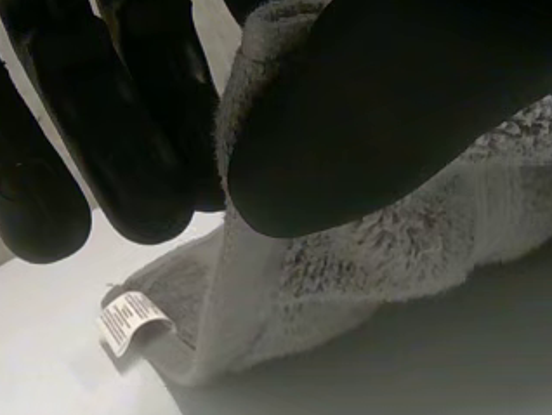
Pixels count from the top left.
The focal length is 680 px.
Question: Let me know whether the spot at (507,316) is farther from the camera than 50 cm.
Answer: Nope

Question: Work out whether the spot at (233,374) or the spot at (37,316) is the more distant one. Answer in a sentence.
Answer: Between the spot at (233,374) and the spot at (37,316), the object deeper in the scene is the spot at (37,316).

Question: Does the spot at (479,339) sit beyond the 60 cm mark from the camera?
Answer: Nope

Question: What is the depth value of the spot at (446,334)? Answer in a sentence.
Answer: The spot at (446,334) appears at a camera distance of 30.6 cm.

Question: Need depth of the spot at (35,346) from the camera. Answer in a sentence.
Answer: Looking through the camera, the spot at (35,346) is about 45.7 cm away.

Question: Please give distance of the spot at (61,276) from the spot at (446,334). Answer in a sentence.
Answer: The distance of the spot at (61,276) from the spot at (446,334) is about 34.8 cm.

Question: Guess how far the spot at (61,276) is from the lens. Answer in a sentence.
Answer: Looking through the camera, the spot at (61,276) is about 54.6 cm away.

